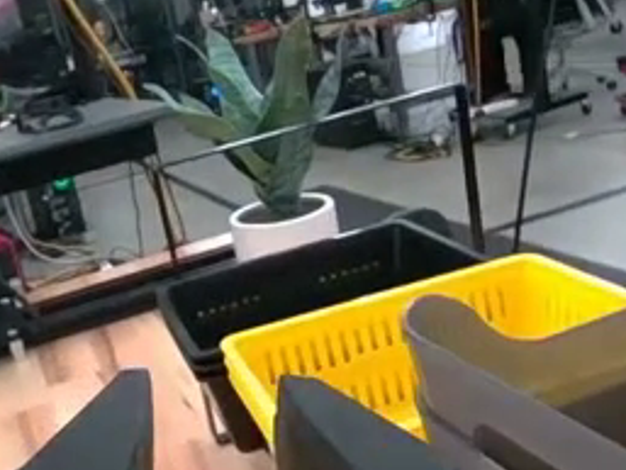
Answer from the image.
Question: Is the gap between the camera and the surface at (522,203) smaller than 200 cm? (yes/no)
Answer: no

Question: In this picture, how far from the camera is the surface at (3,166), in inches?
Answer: 39.1 in

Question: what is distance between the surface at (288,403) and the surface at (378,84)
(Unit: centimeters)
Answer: 510.6 cm

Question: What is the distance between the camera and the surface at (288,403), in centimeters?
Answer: 9.8 cm

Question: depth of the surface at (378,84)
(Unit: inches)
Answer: 200.8 in

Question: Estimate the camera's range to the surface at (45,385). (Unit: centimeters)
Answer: 61.1 cm

